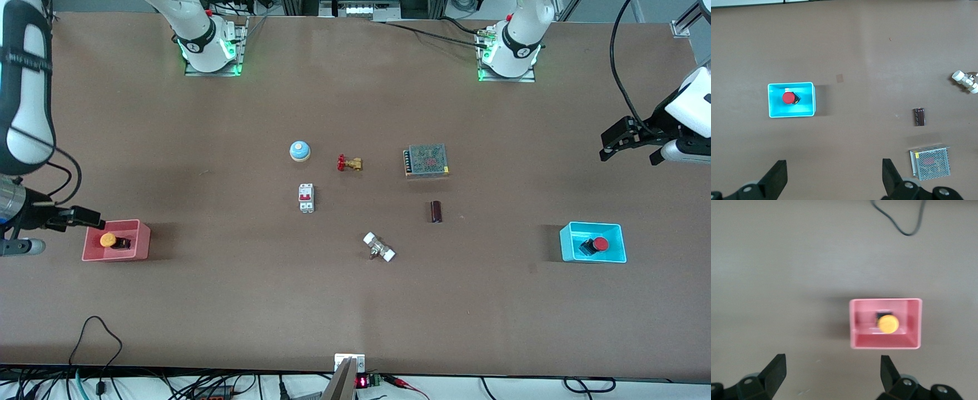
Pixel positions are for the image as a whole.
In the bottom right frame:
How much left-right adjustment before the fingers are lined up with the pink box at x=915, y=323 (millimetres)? 166 millimetres right, roughly.
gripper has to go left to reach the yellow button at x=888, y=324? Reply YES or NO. NO
